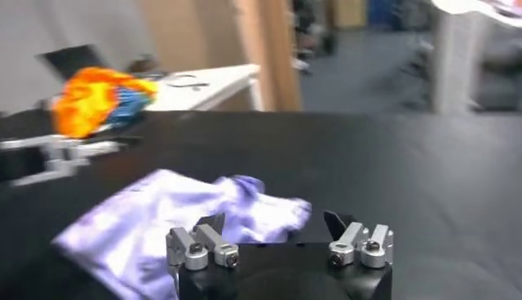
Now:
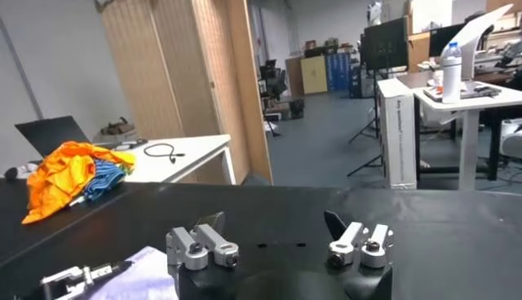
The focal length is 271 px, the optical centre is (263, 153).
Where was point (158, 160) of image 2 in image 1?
[181, 90]
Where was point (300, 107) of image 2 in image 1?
[334, 42]
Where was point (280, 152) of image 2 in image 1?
[309, 90]
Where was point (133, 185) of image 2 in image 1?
[156, 114]
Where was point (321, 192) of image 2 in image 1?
[364, 118]
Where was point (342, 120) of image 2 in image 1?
[380, 55]
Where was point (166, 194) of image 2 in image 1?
[190, 121]
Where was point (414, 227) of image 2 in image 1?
[488, 155]
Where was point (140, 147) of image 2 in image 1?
[163, 80]
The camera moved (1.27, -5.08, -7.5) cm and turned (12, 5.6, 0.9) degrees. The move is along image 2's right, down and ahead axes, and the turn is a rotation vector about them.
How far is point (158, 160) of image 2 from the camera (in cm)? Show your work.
Same point in image 1: (181, 90)
Lens distortion: small
Without the rotation = (181, 90) rotated by (-12, -5.6, -0.9) degrees = (153, 148)
Disparity in y = 148 − 160 = -12 px
Pixels from centre = 148 − 153 = -5 px
Depth = (focal length × move down − pixels from centre × move ahead) ÷ disparity = (271 × (-5.08) − (-5) × (-7.5)) ÷ (-12) = (-1376.68 − 37.5) ÷ (-12) = -1414.18 ÷ (-12) = 117.8 cm
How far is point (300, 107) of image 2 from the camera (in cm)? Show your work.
Same point in image 1: (334, 42)
Lens distortion: small
Without the rotation = (334, 42) rotated by (-12, -5.6, -0.9) degrees = (302, 105)
Disparity in x = 302 − 300 = 2 px, too small to triangulate
Depth by eye ≈ 513.1 cm
